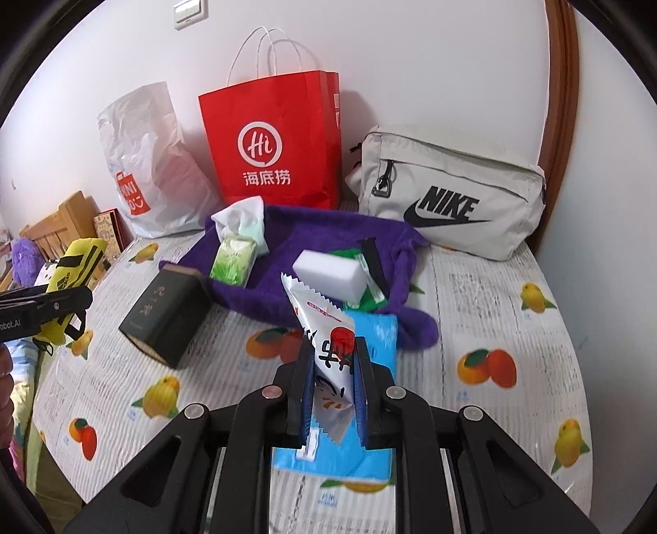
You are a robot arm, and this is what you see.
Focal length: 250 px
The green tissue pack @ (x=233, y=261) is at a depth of 34 centimeters.
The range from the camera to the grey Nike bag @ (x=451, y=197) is 35 centimeters.
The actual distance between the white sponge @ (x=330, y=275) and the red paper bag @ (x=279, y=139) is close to 25 centimeters.
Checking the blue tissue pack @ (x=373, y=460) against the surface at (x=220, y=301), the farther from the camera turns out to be the surface at (x=220, y=301).
